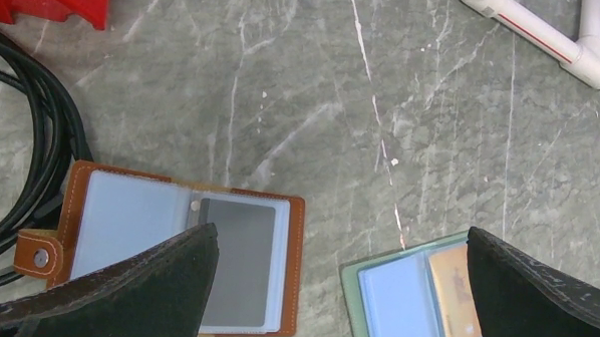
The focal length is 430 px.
### Give the distance from the end effector fingertips to the gold credit card. Measure in centimeters.
26.6 cm

